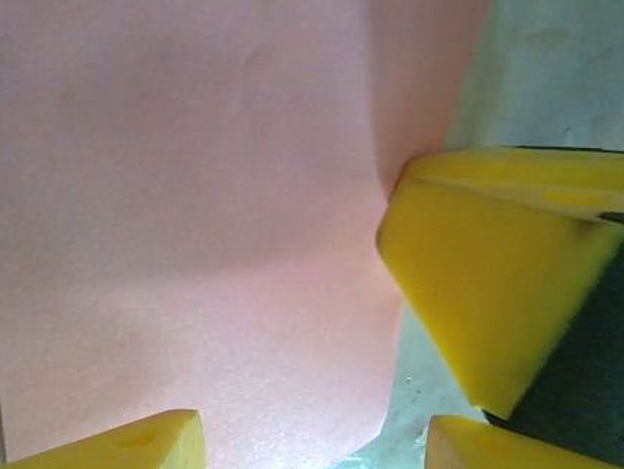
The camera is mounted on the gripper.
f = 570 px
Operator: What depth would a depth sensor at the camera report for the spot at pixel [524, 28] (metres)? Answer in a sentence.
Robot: The camera sees the spot at pixel [524, 28] at a depth of 0.140 m.
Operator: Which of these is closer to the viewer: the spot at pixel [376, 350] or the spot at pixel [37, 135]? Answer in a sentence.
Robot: The spot at pixel [376, 350] and the spot at pixel [37, 135] differ in depth, and the closer of them is the spot at pixel [37, 135].
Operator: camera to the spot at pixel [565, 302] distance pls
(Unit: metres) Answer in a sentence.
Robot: The picture puts the spot at pixel [565, 302] at a depth of 0.077 m.
